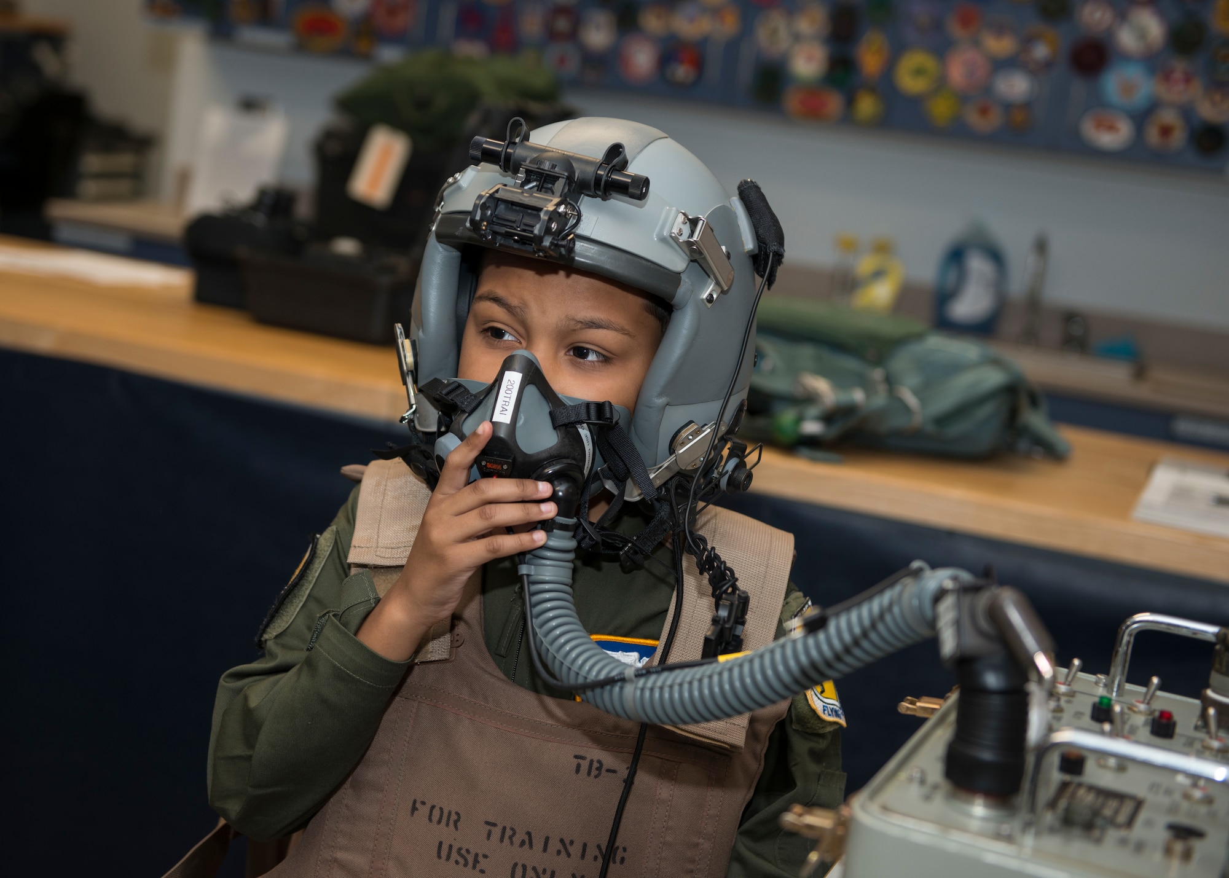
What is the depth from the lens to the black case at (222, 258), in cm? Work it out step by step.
Opposite edges: (295, 193), (196, 300)
True size across the view ≈ 31.3 cm
Apparent size = sqrt((295 - 196)^2 + (300 - 193)^2) = 146 px
Focal length ≈ 1100 px
Distance from the camera = focal length * true size / apparent size = 1100 * 31.3 / 146 = 235.8 cm
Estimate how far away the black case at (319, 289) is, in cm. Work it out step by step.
Opposite edges: (242, 275), (412, 303)
True size across the view ≈ 34.5 cm
Apparent size = sqrt((412 - 242)^2 + (303 - 275)^2) = 172 px
Distance from the camera = focal length * true size / apparent size = 1100 * 34.5 / 172 = 220.6 cm
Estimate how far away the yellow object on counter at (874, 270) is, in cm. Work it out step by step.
Opposite edges: (885, 237), (873, 310)
True size across the view ≈ 26.6 cm
Apparent size = sqrt((885 - 873)^2 + (310 - 237)^2) = 74 px
Distance from the camera = focal length * true size / apparent size = 1100 * 26.6 / 74 = 395.4 cm
